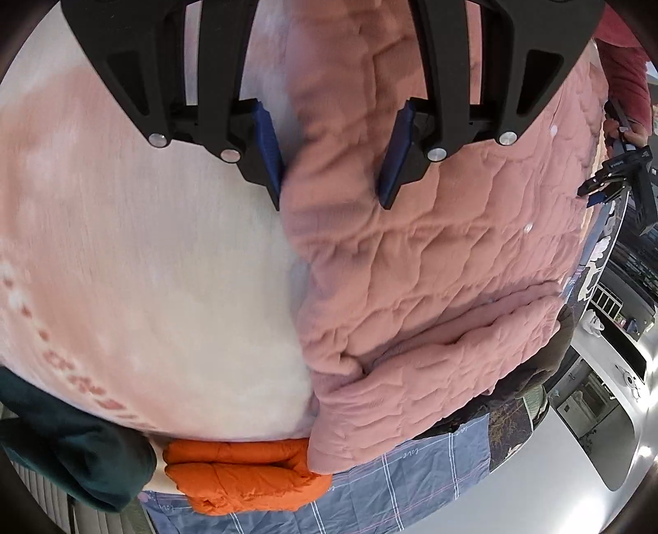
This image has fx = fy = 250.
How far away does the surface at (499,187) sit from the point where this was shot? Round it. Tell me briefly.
About 6 inches.
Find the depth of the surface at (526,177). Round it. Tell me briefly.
6 inches, roughly.
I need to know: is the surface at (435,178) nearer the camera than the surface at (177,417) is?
yes
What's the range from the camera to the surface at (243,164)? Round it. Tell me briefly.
Maybe 3 inches.
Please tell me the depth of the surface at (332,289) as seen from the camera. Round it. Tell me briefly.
Roughly 5 inches from the viewpoint.
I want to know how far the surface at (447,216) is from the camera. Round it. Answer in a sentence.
Its depth is about 6 inches.
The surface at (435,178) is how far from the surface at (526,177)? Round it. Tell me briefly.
roughly 4 inches
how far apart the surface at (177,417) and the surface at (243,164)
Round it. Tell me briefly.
Somewhere around 9 inches.
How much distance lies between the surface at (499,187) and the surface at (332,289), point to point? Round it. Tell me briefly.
Around 6 inches, point to point.
